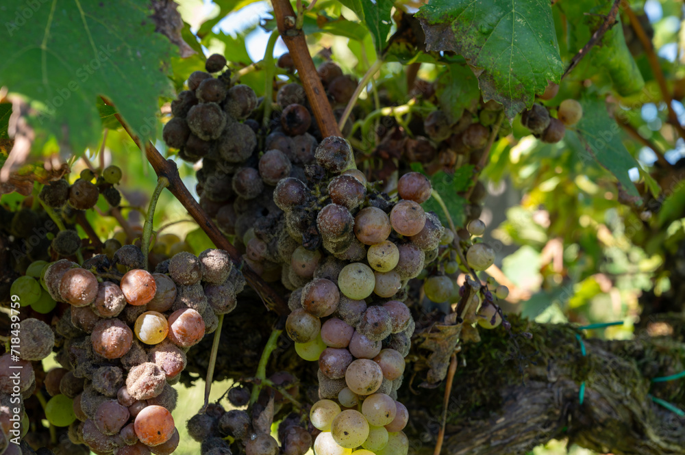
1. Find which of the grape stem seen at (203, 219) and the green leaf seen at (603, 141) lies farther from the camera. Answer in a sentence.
Given the grape stem seen at (203, 219) and the green leaf seen at (603, 141), the farther one from the lens is the green leaf.
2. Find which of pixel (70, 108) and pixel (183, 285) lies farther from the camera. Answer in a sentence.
Given pixel (70, 108) and pixel (183, 285), the farther one from the lens is pixel (183, 285).
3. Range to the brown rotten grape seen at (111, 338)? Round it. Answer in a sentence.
The distance between the lens and the brown rotten grape seen at (111, 338) is 22 cm.
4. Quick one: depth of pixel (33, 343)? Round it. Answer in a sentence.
In this image, the depth of pixel (33, 343) is roughly 22 cm.
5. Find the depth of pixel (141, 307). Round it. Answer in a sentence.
The camera sees pixel (141, 307) at a depth of 23 cm.
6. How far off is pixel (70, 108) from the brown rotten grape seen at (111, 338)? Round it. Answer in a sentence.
The distance separating the brown rotten grape seen at (111, 338) and pixel (70, 108) is roughly 7 cm.
